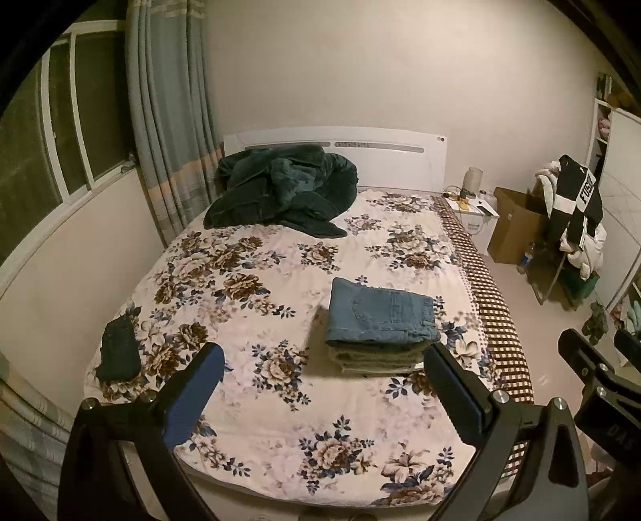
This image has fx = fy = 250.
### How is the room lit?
Fairly evenly, with soft indoor light

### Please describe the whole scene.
This is a bedroom seen from above the foot of a bed, with black gripper parts reaching in from the bottom and right. The bed has a flower-patterned cover with folded clothing and dark green fabric lying on it. A window with curtains is on the left, and a nightstand, a box and a chair heaped with clothes are on the right.

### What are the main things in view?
There is a bed with a floral cover, folded clothes, a crumpled dark green garment or cloth, a curtained window, a nightstand, a cardboard box, a chair piled with clothes, shelving and black robot grippers.

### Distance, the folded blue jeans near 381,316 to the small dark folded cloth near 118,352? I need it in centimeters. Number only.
117

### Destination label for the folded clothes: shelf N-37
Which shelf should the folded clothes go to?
Shelf N-37

